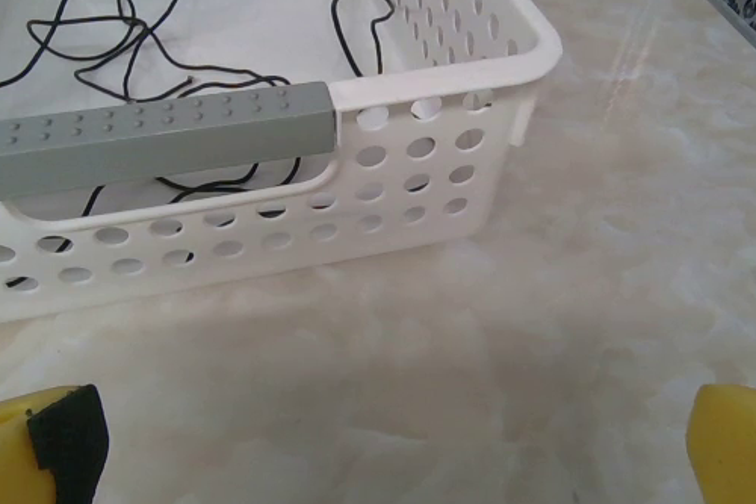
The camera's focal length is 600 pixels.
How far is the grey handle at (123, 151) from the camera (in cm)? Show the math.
Actual size ≈ 1.7 cm
Edge pixels: (117, 106), (128, 181)
Apparent size = √((128 − 117)² + (181 − 106)²) = 76 px
Depth = focal length × actual size / apparent size = 600 × 1.7 / 76 = 13.4 cm
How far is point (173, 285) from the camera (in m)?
0.188
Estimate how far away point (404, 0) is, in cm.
27.9
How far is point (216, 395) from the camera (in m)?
0.172
